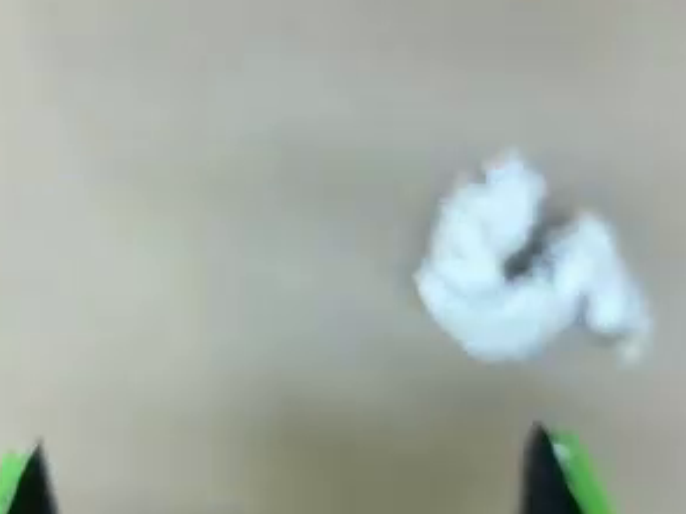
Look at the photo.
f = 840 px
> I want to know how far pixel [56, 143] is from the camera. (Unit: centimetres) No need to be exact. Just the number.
28
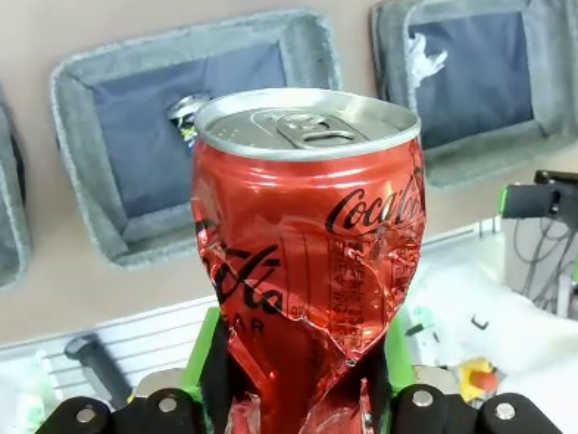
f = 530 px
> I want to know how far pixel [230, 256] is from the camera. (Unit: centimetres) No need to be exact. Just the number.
11
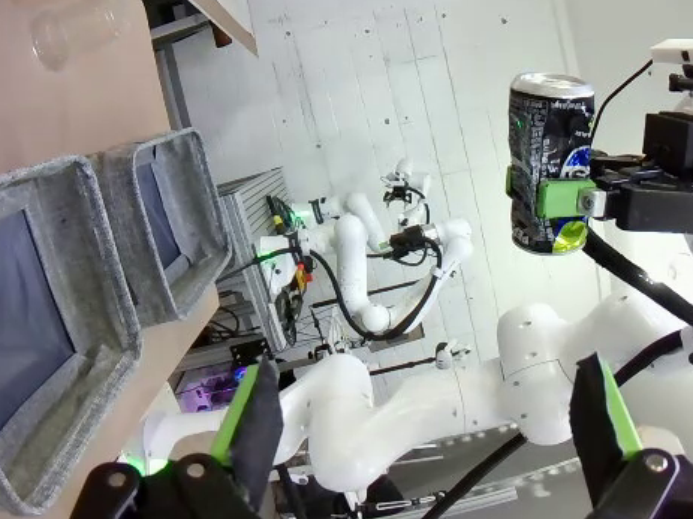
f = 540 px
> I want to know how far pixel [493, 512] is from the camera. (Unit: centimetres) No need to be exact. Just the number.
331
